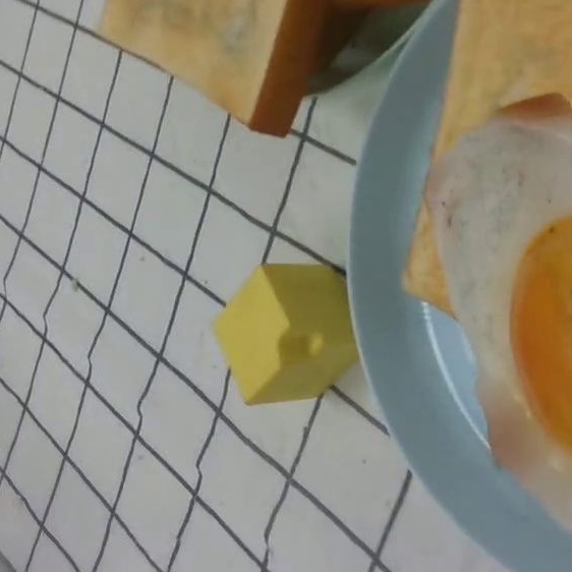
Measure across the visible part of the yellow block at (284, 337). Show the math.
Physical size ≈ 4.9 cm
Edges: (272, 265), (296, 399)
Size in pixels = √((296 - 272)² + (399 - 265)²) = 136 px
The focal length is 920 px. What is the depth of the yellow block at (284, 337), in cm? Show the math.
Depth = focal length × physical size / size in pixels = 920 × 4.9 / 136 = 33.1 cm
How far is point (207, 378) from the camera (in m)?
0.39
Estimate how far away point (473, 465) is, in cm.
28.4
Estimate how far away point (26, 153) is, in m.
0.53
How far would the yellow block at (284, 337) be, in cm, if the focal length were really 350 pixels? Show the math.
Depth = focal length × physical size / size in pixels = 350 × 4.9 / 136 = 12.6 cm
